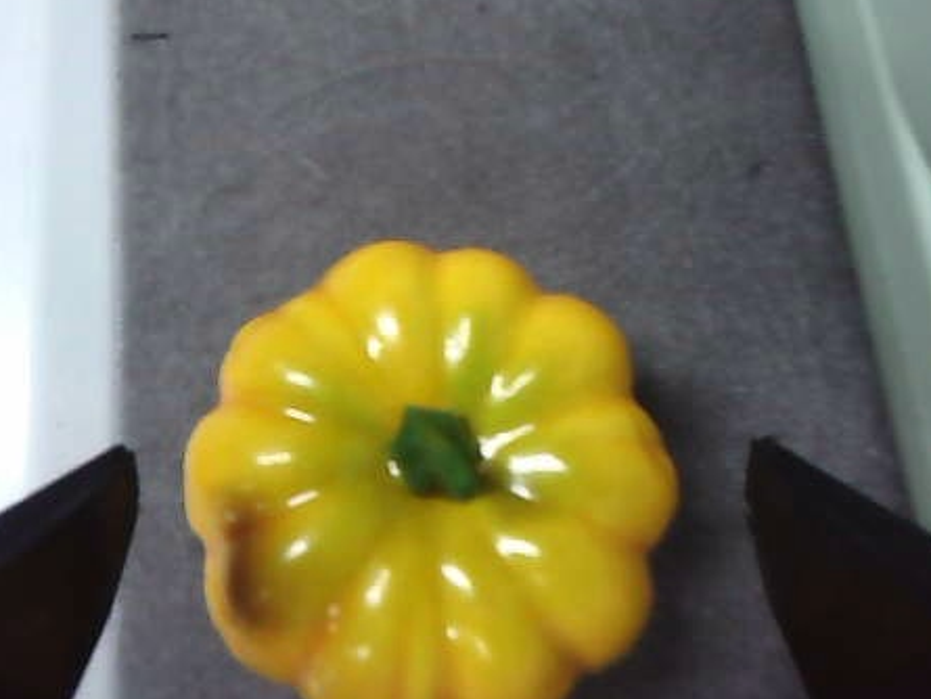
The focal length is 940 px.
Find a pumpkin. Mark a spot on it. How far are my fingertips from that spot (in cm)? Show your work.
Where the fingertips would meet: at (448, 474), depth ~ 12.3 cm
Pumpkin: at (429, 482), depth ~ 12.4 cm
Forward = object depth - fingertip depth = 12.4 - 12.3 = 0.1 cm
Right of the fingertips ~ -0.3 cm
Down from the fingertips ~ 0.1 cm
Total distance = sqrt(forward**2 + right**2 + down**2) = sqrt(0.1**2 + (-0.3)**2 + 0.1**2) = 0.3 cm
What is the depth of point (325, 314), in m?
0.137
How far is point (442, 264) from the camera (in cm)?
14.2
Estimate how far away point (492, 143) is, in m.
0.212
